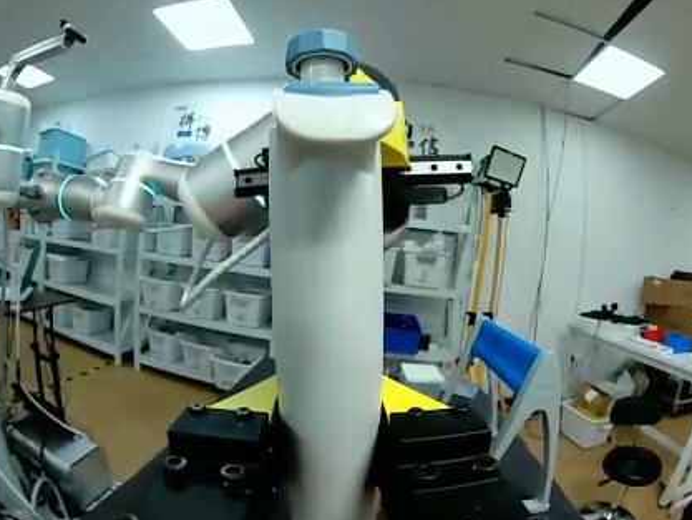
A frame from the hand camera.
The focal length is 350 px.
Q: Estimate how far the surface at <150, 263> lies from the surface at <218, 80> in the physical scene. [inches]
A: roughly 71.4 in
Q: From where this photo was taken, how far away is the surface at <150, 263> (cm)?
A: roughly 278.2 cm
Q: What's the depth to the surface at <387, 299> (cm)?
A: roughly 271.0 cm
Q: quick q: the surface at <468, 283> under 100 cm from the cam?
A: no
